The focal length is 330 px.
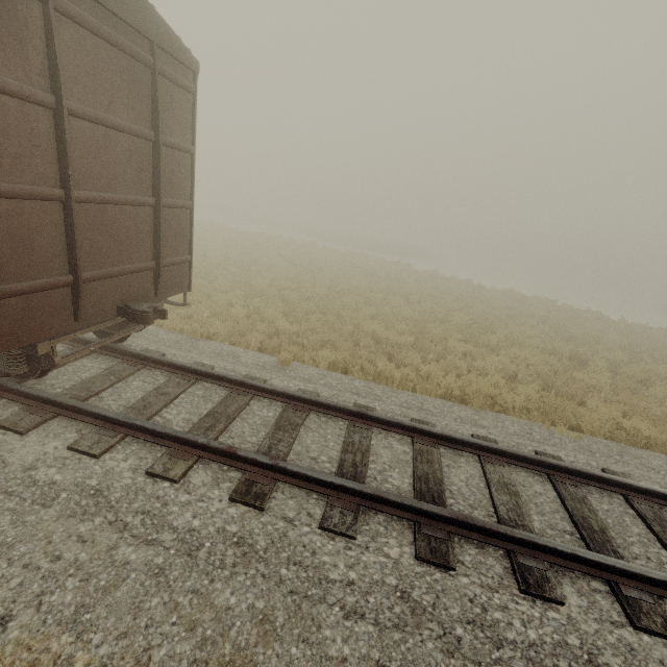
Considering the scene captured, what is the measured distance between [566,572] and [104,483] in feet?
16.0

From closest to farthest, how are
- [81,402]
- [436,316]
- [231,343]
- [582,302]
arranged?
[81,402] → [231,343] → [436,316] → [582,302]

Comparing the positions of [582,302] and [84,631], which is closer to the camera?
[84,631]

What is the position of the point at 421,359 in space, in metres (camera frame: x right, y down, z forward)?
(2.49, 0.72, 9.45)

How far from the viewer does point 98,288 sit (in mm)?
4344

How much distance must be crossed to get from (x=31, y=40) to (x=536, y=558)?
6.97 m

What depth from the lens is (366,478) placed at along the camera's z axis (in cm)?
411

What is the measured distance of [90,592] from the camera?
106 inches

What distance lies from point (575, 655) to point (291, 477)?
2.92 meters

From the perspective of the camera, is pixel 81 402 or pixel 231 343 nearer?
pixel 81 402

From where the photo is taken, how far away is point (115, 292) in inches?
182

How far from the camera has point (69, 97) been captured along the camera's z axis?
3455mm

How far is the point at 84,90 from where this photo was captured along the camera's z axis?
3.60m

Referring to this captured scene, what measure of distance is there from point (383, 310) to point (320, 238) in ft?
102

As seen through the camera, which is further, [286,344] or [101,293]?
[286,344]

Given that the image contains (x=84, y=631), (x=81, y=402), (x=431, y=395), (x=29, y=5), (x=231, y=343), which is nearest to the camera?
(x=84, y=631)

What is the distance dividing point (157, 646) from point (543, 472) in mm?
4934

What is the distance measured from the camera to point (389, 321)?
453 inches

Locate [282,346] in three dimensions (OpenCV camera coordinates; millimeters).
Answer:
(-1186, 306, 7824)

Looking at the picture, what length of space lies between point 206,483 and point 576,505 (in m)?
4.62

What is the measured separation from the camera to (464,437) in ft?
16.4

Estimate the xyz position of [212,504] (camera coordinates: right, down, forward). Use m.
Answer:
(-1.26, 1.78, 3.46)

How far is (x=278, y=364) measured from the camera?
22.6ft
